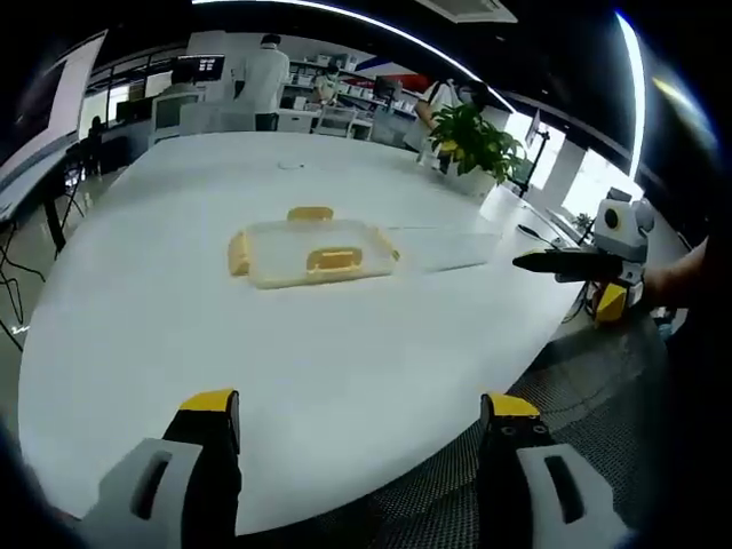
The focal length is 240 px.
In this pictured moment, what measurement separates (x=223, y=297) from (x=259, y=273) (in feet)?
0.146

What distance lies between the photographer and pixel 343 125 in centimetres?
274.1

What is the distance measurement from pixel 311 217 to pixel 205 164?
1.296 ft

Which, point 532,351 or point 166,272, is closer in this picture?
point 166,272

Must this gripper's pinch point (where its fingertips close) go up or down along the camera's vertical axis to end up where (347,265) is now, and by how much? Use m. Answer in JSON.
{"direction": "up", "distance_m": 0.068}

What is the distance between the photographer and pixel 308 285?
0.243 metres

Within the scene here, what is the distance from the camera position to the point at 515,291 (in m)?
0.361

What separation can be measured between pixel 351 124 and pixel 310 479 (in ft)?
11.377

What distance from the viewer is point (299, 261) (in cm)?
25.8

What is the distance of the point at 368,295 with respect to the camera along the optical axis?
25.5 centimetres

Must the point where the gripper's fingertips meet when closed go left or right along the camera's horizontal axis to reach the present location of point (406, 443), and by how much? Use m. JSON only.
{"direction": "right", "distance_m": 0.034}

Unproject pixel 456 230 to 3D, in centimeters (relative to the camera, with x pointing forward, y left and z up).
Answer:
(47.8, -19.8, 11.0)

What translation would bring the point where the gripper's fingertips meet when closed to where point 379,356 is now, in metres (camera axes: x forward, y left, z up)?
(0.077, -0.016, -0.012)

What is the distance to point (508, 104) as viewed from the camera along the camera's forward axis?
3.861 m

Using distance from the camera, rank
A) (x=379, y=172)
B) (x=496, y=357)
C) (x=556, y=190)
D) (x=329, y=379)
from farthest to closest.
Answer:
(x=556, y=190) → (x=379, y=172) → (x=496, y=357) → (x=329, y=379)

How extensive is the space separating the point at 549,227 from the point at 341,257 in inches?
58.12

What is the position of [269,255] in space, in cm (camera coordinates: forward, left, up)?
(24.8, 10.2, 2.9)

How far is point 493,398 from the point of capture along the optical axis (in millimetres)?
94

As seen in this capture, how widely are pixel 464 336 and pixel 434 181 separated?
2.332 ft

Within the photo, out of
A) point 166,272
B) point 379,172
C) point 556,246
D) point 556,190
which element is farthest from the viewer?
point 556,190

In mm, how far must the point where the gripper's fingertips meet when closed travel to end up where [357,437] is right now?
59

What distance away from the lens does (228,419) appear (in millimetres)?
73

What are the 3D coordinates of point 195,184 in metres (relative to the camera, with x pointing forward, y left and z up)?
(0.351, 0.319, 0.186)

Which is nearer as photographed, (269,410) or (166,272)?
(269,410)

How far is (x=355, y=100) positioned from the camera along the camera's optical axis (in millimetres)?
3868

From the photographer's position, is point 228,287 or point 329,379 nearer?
point 329,379

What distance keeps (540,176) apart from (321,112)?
15.866 ft
